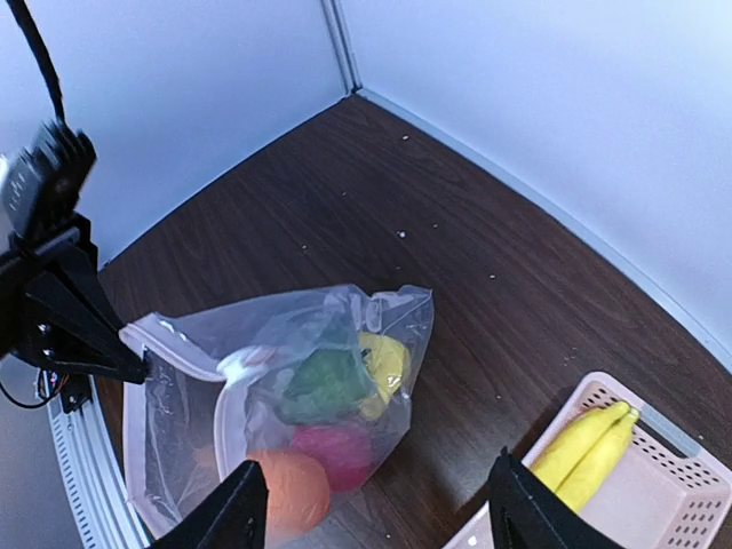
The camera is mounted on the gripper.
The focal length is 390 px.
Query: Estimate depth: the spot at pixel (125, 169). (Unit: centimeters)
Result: 58.9
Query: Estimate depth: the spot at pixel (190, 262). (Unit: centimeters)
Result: 58.2
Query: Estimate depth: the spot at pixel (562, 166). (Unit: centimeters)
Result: 47.5
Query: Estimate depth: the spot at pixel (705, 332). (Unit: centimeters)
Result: 37.4
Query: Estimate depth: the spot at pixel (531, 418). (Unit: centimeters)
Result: 37.5
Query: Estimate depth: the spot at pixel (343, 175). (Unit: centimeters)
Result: 61.9
